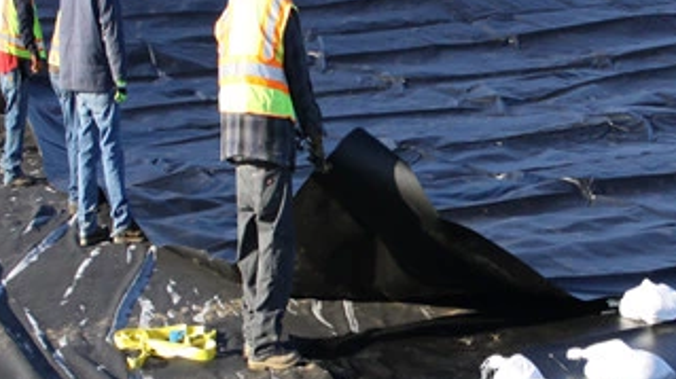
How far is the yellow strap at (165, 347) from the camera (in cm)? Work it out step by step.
Endpoints: (114, 346), (217, 341)
Real span ≈ 34.3 cm
Apparent span = √((217 - 114)² + (346 - 341)²) = 103 px
Focal length ≈ 1330 px
Depth = focal length · real span / apparent span = 1330 · 34.3 / 103 = 442.9 cm
